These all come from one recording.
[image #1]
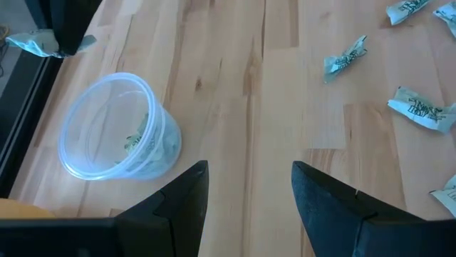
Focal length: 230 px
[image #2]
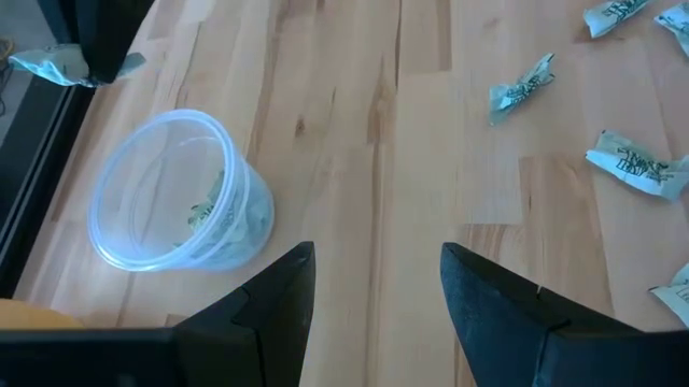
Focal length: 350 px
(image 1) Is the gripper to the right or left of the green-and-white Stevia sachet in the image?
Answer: left
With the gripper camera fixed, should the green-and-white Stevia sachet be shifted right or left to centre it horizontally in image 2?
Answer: left
